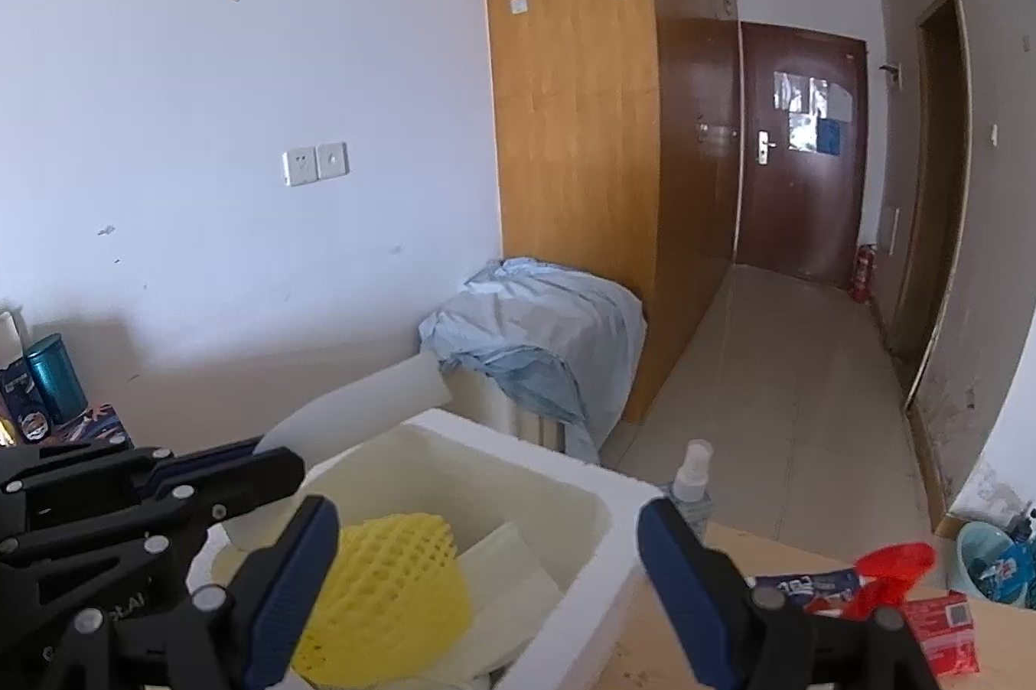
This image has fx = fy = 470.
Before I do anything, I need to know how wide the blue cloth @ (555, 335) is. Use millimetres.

About 648 millimetres

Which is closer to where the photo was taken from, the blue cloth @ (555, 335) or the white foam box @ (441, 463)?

The white foam box

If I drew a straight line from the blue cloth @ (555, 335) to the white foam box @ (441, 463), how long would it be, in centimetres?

About 100.7 centimetres

